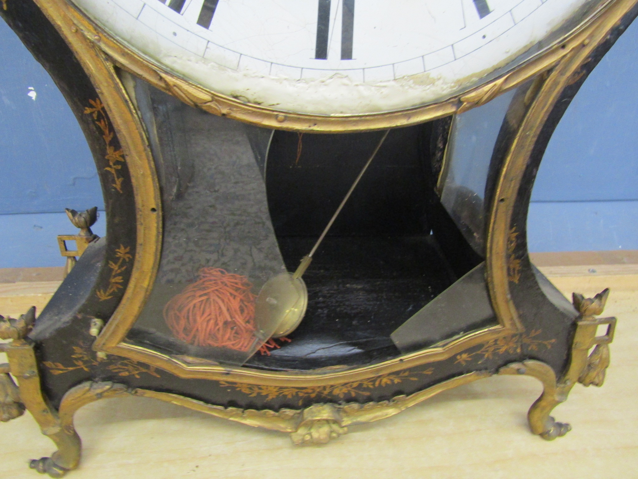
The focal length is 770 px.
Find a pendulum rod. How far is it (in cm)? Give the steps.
Pixel: (334, 216)
Endpoints: (295, 278), (388, 129)
Apparent size = √((388 - 295)² + (278 - 129)²) = 176 px
True size ≈ 9.9 cm
Distance from the camera = focal length · true size / apparent size = 770 · 9.9 / 176 = 43.3 cm
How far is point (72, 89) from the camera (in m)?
0.33
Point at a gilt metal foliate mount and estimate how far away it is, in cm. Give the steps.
Pixel: (79, 237)
Endpoints: (64, 276), (89, 208)
Apparent size = √((89 - 64)² + (276 - 208)²) = 72 px
True size ≈ 4.5 cm
Distance from the camera = focal length · true size / apparent size = 770 · 4.5 / 72 = 48.1 cm
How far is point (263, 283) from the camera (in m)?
0.40
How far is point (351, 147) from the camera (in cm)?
49.4
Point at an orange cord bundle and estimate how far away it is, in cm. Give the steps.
Pixel: (214, 311)
Endpoints: (164, 313), (254, 310)
Apparent size = √((254 - 164)² + (313 - 310)²) = 90 px
True size ≈ 4.7 cm
Distance from the camera = focal length · true size / apparent size = 770 · 4.7 / 90 = 40.2 cm
